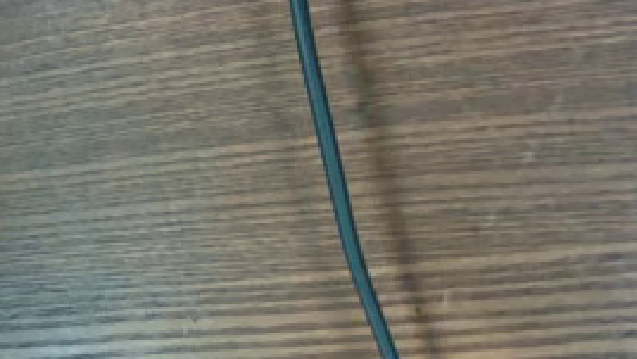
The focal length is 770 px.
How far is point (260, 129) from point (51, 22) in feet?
0.197

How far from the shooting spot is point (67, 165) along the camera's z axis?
7.89 inches

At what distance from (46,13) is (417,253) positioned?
0.111 metres

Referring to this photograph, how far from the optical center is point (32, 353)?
0.705 feet

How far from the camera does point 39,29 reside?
192 mm

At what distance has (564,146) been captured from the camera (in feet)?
0.636

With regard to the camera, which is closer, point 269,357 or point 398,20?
point 398,20

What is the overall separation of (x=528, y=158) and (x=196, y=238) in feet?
0.269

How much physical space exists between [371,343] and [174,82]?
0.085m

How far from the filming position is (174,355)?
0.212m

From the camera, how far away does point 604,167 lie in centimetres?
19.5

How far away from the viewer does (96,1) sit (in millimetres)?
190

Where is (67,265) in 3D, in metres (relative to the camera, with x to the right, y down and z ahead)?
(-0.070, 0.024, 0.207)

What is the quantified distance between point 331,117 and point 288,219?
28mm

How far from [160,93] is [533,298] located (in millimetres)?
105

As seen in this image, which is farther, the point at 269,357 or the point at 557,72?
the point at 269,357

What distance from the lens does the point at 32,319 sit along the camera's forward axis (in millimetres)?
212

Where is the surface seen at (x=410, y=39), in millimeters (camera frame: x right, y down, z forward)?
(19, -32, 190)

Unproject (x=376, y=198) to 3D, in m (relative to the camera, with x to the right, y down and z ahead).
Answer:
(0.013, 0.005, 0.199)

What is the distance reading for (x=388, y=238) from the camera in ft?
0.659
